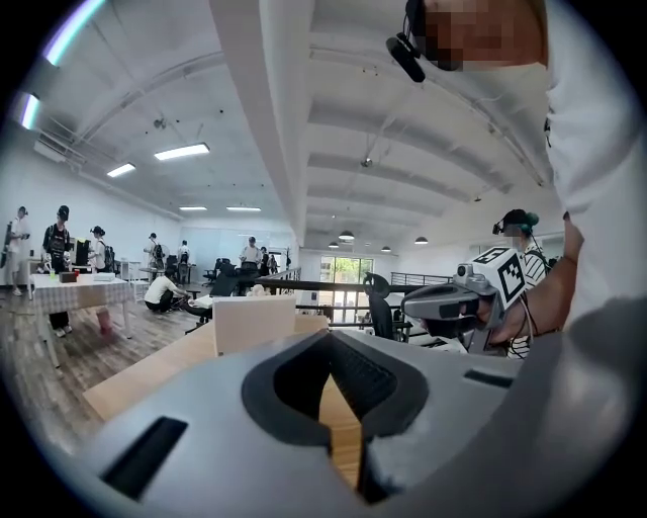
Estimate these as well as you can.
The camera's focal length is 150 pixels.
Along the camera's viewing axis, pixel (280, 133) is 102 centimetres out.
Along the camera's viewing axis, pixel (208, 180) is 409 centimetres out.
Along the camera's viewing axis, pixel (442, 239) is 528 centimetres out.
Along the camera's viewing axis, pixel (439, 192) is 385 centimetres out.
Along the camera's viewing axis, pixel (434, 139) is 215 centimetres out.
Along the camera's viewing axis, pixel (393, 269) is 630 centimetres out.
